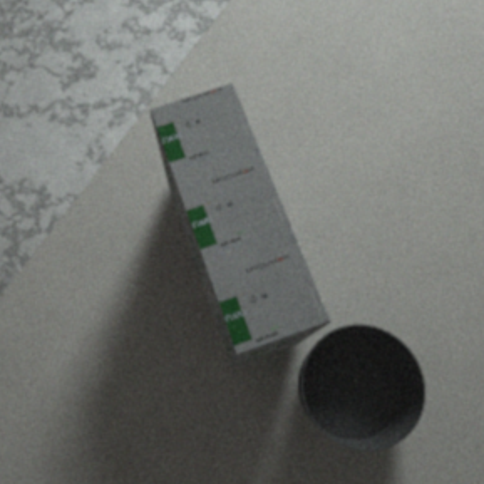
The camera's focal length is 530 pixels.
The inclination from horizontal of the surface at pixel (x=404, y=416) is 85 deg.
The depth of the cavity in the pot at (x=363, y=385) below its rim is 0.048 meters.
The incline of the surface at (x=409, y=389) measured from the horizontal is 85 deg.
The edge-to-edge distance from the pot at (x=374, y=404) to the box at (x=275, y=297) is 0.009 meters.
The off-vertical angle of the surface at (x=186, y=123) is 90 deg.
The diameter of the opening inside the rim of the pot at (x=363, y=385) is 0.103 meters.
